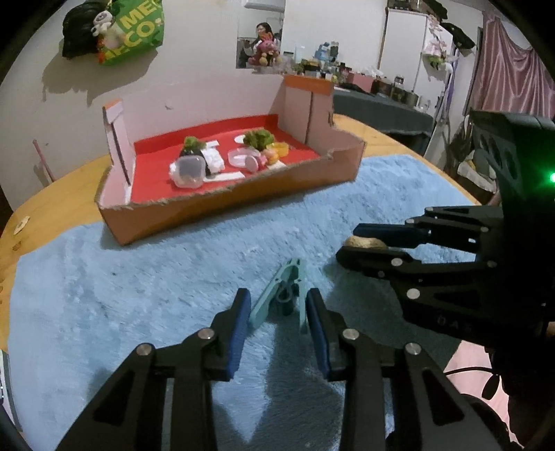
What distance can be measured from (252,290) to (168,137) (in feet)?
0.917

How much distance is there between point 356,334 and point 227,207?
145mm

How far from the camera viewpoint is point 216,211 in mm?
177

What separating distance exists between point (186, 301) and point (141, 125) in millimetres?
278

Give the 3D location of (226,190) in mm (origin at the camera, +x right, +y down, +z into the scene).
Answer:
(-37, -37, 150)

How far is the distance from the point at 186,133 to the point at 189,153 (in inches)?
3.80

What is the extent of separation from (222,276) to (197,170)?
11.7 cm

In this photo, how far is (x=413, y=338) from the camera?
0.118m

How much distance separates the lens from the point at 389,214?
208 millimetres

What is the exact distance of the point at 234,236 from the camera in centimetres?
16.9

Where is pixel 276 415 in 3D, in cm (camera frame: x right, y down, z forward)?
(0.0, 9.5, 8.7)

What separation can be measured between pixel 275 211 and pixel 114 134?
210mm

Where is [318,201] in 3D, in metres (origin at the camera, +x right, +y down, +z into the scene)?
(0.041, -0.040, 0.209)

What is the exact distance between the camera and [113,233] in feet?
0.461

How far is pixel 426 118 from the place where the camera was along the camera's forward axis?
3.402ft

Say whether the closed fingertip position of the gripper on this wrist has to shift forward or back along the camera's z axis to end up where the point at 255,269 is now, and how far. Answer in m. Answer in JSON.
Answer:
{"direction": "forward", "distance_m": 0.020}

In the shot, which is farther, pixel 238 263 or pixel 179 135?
pixel 179 135

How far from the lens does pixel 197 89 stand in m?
0.245

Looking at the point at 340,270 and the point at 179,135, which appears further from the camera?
the point at 179,135

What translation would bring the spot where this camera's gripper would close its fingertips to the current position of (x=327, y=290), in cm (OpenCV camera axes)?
(3.5, 0.0, 1.3)

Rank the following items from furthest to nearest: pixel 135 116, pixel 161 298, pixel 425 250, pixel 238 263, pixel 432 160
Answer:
pixel 432 160
pixel 135 116
pixel 425 250
pixel 238 263
pixel 161 298

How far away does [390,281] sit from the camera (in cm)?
10.6

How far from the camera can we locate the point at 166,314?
0.394 feet

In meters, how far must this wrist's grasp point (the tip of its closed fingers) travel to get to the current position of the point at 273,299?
0.004

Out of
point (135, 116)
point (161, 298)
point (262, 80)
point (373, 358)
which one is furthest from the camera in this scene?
point (262, 80)

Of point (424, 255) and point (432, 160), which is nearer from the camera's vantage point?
point (424, 255)

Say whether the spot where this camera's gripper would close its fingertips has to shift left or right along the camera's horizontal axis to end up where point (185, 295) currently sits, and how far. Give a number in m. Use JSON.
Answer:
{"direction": "left", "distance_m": 0.063}
